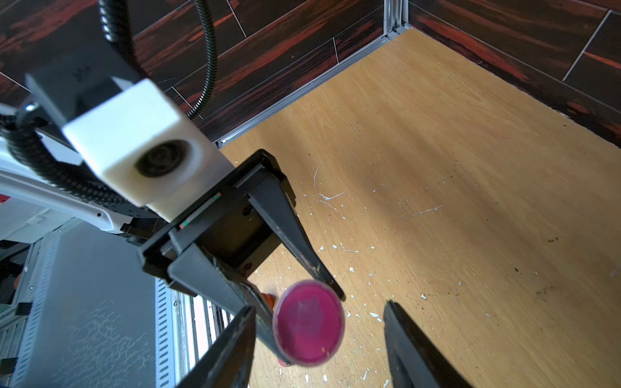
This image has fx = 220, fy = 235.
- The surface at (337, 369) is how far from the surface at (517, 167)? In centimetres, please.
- ~43.1 centimetres
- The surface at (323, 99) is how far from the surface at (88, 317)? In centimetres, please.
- ~76.8 centimetres
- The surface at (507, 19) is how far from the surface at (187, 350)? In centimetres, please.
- ~83.8 centimetres
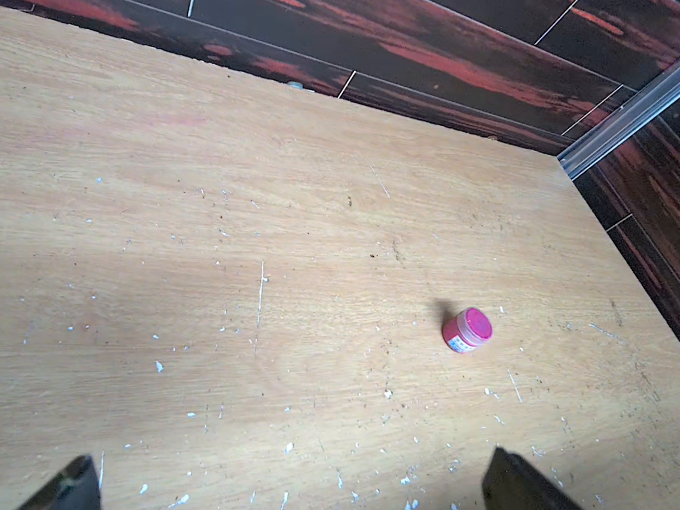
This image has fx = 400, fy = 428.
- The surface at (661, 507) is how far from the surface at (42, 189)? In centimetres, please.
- ~63.7 centimetres
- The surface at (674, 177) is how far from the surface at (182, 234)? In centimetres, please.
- ~76.5 centimetres
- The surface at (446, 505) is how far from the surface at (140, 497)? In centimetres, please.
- ~22.6 centimetres
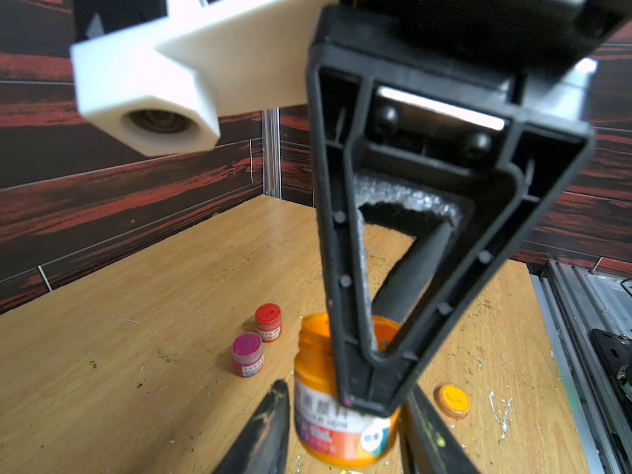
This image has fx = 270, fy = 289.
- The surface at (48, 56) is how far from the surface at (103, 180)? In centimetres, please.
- ~15.4 centimetres
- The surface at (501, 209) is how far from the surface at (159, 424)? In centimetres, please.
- ~33.3 centimetres
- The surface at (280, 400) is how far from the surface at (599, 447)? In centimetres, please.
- ~38.1 centimetres
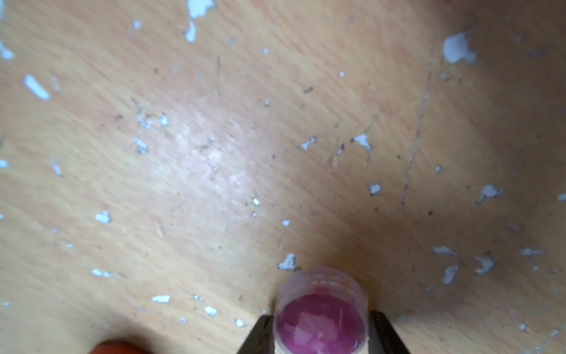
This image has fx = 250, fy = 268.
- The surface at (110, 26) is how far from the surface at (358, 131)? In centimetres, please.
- ~7.1 centimetres
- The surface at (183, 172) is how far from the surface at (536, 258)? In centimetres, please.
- ~12.1 centimetres
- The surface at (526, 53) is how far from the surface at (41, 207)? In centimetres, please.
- ~15.5 centimetres
